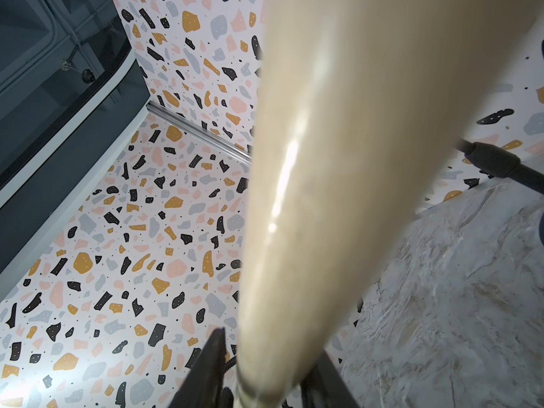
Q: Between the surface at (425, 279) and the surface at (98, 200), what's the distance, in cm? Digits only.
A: 96.8
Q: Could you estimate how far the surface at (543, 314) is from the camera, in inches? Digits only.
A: 10.9
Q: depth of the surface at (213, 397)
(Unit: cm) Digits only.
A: 7.3
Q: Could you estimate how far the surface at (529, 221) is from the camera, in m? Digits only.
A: 0.344
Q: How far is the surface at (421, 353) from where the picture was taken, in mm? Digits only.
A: 408
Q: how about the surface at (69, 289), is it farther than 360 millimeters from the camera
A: yes
